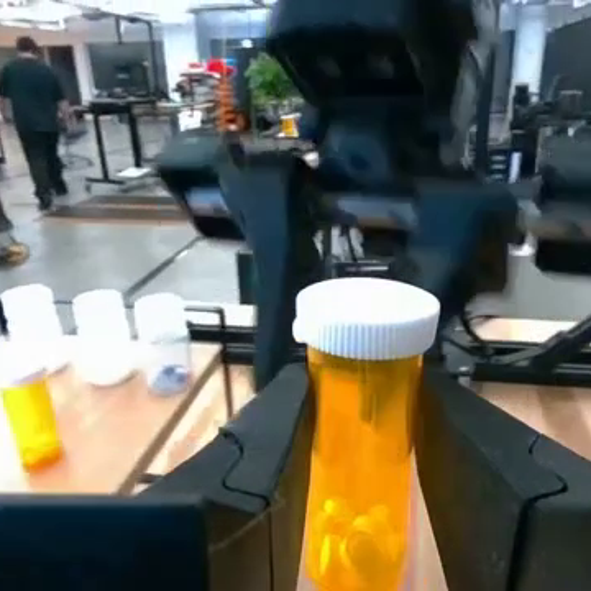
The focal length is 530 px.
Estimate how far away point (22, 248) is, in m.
3.74
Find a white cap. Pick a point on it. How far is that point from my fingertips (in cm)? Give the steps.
Where the fingertips would meet: pixel (371, 393), depth ≈ 11.0 cm
White cap: pixel (363, 317), depth ≈ 9.4 cm
Ahead = object depth − fingertip depth = 9.4 − 11.0 = -1.6 cm
Right of the fingertips ≈ -0.3 cm
Down from the fingertips ≈ -1.6 cm
Total distance = √(ahead² + right² + down²) = √((-1.6)² + (-0.3)² + (-1.6)²) = 2.3 cm
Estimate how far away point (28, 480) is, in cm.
28.6
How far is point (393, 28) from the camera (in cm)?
16.2
